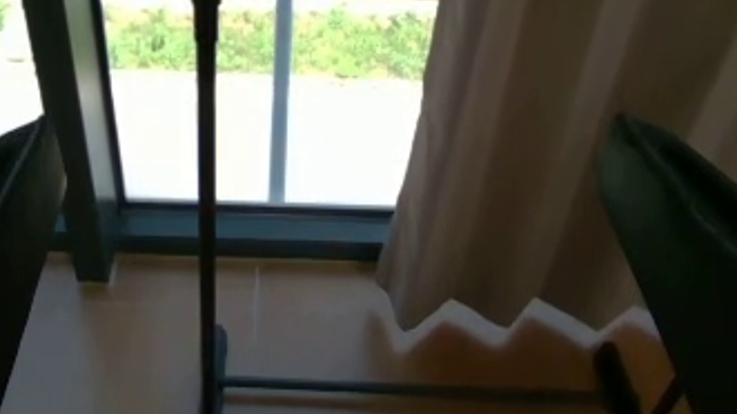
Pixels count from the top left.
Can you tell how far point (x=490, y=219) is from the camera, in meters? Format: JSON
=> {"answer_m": 1.324}
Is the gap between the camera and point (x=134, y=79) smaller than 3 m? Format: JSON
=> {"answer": true}
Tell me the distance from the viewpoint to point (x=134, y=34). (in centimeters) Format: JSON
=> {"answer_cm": 127.4}
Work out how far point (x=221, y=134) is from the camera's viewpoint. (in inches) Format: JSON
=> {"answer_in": 56.7}
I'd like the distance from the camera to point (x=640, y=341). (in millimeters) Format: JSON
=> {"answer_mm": 1541}
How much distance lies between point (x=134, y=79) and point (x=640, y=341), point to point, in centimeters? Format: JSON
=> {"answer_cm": 112.6}
